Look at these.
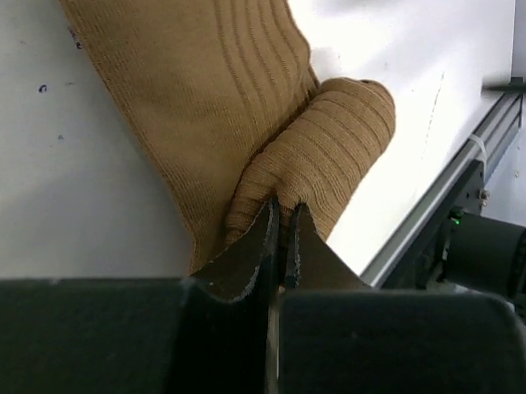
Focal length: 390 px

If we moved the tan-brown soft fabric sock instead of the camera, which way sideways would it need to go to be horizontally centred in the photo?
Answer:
Right.
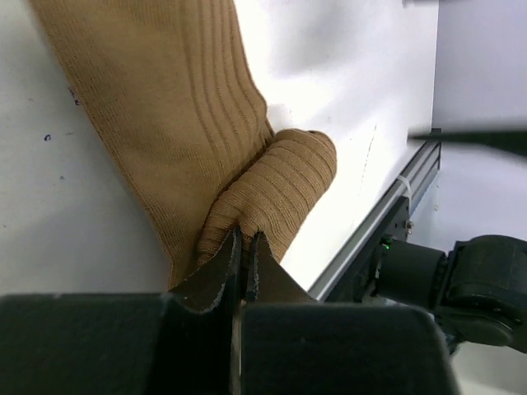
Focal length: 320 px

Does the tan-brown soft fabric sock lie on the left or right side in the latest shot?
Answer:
Left.
